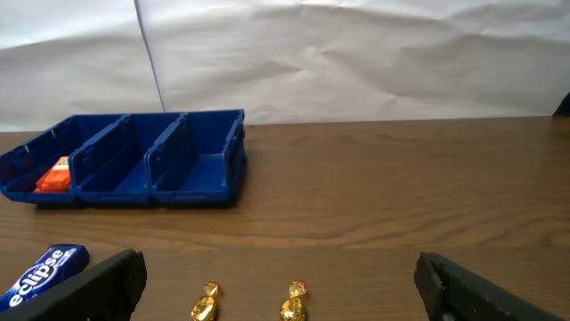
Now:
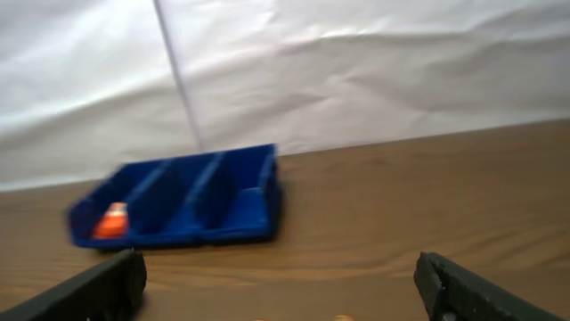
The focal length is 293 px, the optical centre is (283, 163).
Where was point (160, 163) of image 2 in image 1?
[116, 118]
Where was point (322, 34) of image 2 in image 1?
[303, 1]
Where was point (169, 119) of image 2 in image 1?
[130, 72]
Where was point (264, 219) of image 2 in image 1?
[225, 185]
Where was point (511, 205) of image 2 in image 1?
[462, 190]
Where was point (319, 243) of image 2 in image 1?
[279, 213]
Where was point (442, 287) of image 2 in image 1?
on the gripper
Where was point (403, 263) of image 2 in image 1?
[359, 236]
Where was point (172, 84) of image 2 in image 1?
[137, 32]
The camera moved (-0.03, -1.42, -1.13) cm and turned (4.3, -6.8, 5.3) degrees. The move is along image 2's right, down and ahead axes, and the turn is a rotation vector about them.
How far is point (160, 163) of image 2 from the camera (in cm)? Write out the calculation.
Same point in image 1: (116, 118)
Lens distortion: small
With the camera's turn undone = (116, 118) rotated by (-4.3, 6.8, -5.3) degrees = (158, 155)
Shift in y = 155 - 163 = -8 px, too small to triangulate
Estimated depth: about 53.0 cm
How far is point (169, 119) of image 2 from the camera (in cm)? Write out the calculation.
Same point in image 1: (130, 72)
Lens distortion: small
With the camera's turn undone = (130, 72) rotated by (-4.3, 6.8, -5.3) degrees = (168, 112)
Shift in y = 112 - 119 = -7 px, too small to triangulate
Estimated depth: about 62.1 cm
